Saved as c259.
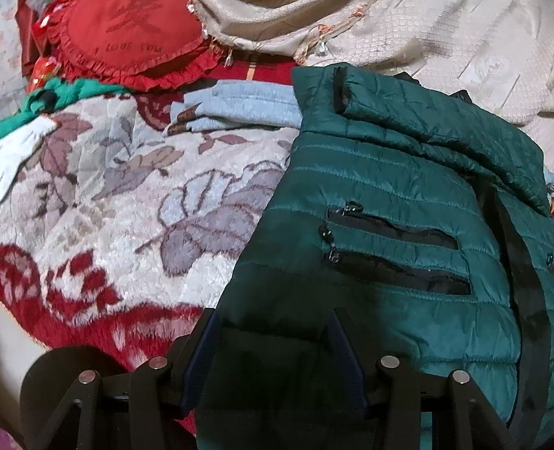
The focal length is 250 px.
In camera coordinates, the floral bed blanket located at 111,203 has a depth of 23.2 cm.
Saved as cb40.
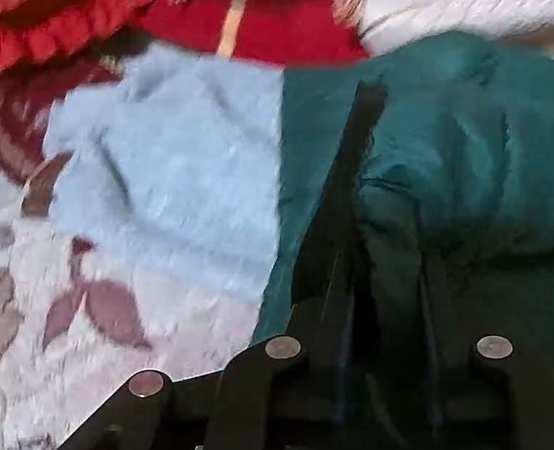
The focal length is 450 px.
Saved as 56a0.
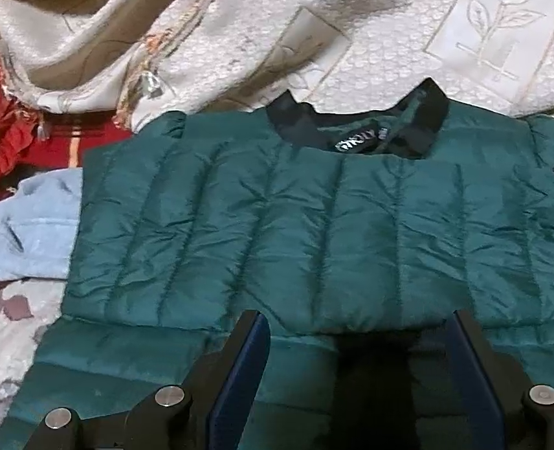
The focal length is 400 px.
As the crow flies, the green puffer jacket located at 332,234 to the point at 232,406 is 18.3 cm.
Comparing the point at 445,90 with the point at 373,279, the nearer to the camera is the point at 373,279.
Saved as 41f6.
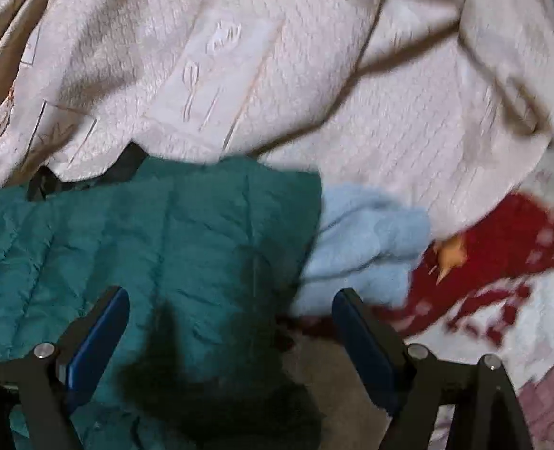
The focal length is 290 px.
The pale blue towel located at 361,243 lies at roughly 21.9 cm from the camera.
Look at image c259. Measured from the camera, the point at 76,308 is 15.0 cm away.
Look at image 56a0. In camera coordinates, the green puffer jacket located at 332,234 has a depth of 26.0 cm.
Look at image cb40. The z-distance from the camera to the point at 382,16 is 24.7 cm.
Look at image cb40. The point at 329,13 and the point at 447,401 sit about 27.5 cm from each other.
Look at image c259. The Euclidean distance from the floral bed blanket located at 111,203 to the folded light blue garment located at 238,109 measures 20.6 cm.
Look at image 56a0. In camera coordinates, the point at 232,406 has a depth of 8.7 cm.
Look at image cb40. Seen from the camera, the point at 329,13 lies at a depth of 28.1 cm.
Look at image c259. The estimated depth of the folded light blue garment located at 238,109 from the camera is 32.3 cm.
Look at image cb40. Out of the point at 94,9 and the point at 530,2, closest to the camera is the point at 530,2.
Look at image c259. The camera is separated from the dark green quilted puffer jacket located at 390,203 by 19.1 cm.
